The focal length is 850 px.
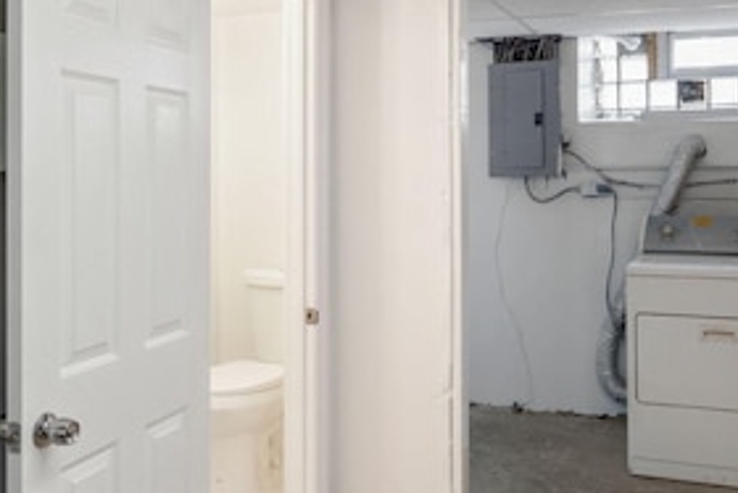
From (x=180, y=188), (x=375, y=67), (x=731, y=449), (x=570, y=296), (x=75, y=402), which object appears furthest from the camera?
(x=570, y=296)

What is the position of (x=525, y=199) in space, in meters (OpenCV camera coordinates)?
(0.87, -0.26, 4.68)

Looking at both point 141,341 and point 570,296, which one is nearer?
point 141,341

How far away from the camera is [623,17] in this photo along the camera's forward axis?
13.1 ft

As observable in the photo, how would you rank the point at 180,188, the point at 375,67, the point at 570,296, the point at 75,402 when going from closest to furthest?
the point at 75,402, the point at 180,188, the point at 375,67, the point at 570,296

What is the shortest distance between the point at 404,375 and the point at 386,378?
71 millimetres

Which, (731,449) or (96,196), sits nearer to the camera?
(96,196)

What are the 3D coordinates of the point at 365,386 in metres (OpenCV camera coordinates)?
(-0.01, 0.50, 3.03)

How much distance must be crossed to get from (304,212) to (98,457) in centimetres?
133

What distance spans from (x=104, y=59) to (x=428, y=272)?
1456mm

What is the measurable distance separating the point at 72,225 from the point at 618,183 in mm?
3373

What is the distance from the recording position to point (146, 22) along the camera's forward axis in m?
1.91

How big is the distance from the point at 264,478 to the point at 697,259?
86.1 inches

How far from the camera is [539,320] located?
4.69 metres

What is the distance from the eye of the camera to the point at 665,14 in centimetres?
396

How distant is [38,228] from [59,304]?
0.16m

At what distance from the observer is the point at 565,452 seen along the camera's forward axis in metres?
3.99

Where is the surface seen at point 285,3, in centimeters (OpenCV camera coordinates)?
(-28, -82, 291)

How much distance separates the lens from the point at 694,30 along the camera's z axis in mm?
4514

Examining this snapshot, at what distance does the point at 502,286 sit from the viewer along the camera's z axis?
4757 mm

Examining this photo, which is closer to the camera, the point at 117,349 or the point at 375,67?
the point at 117,349

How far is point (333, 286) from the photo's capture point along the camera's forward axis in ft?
10.0

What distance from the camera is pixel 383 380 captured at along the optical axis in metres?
3.00
